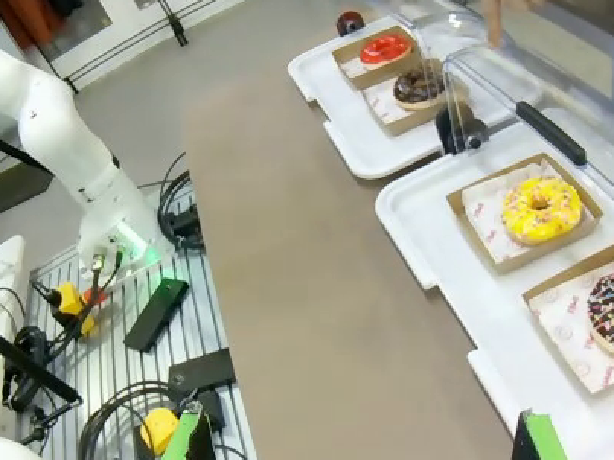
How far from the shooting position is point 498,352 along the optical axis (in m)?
0.52

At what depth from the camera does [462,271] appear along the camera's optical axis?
1.978 feet

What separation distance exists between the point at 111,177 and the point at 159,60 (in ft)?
10.04

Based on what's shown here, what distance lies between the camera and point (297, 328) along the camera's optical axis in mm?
645

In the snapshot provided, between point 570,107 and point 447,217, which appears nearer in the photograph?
point 570,107

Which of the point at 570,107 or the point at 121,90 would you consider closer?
the point at 570,107

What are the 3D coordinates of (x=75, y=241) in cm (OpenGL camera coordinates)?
(-114.0, -4.4, -256.7)

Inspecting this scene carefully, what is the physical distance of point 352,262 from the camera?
26.88 inches

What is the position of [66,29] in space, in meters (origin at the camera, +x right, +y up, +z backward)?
(-1.824, 1.532, -3.746)

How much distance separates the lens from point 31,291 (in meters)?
1.18

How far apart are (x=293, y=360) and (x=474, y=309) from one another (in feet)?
0.69

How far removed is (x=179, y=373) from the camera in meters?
0.84

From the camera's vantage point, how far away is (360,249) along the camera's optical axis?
69.5cm

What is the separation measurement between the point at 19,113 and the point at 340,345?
0.69 metres

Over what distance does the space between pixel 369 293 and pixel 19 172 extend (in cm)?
364.4

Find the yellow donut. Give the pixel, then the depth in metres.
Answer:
(541,209), 0.606 metres

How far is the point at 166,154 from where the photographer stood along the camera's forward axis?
8.877 feet

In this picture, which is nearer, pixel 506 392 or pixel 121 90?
pixel 506 392
